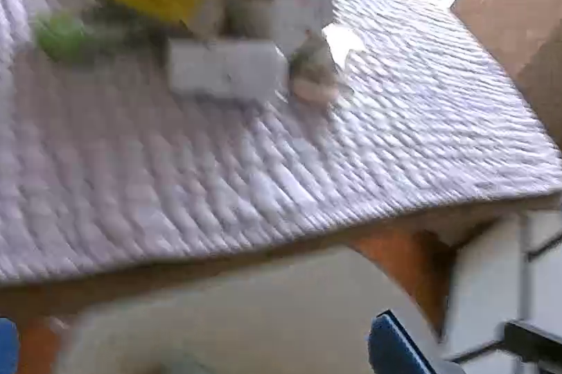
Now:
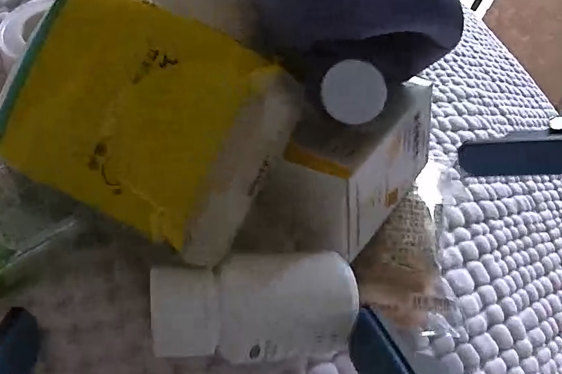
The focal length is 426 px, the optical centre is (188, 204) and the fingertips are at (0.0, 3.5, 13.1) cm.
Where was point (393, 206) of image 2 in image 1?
[308, 36]
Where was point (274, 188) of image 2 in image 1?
[235, 10]
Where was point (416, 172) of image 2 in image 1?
[323, 24]
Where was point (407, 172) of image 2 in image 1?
[316, 21]
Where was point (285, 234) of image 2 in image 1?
[241, 33]
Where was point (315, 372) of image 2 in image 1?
[264, 118]
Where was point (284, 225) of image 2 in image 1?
[240, 31]
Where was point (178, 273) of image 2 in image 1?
[185, 41]
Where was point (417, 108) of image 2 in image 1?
out of view
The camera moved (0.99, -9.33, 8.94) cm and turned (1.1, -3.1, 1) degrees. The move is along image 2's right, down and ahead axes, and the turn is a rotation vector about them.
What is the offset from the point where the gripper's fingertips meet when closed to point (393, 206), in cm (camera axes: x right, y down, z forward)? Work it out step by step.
Match in image 1: (308, 36)
Lens distortion: too large to triangulate
Depth: about 13.2 cm
Right of the camera: about 6.9 cm
Down from the camera: about 0.1 cm
Offset = (right, down, depth) - fingertips = (6.9, 0.1, 13.2) - (0.0, 3.5, 13.1) = (6.9, -3.4, 0.1) cm
Would the fingertips close on that exact spot? no
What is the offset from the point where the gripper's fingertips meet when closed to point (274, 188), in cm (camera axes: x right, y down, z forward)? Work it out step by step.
Match in image 1: (235, 10)
Lens distortion: too large to triangulate
Depth: about 11.6 cm
Right of the camera = (x - centre x) * depth / focal length = (274 - 188) * 11.6 / 426 = 2.3 cm
Down from the camera = (y - centre y) * depth / focal length = (188 - 204) * 11.6 / 426 = -0.4 cm
Offset = (right, down, depth) - fingertips = (2.3, -0.4, 11.6) - (0.0, 3.5, 13.1) = (2.3, -3.9, -1.5) cm
Would the fingertips close on that exact spot? no
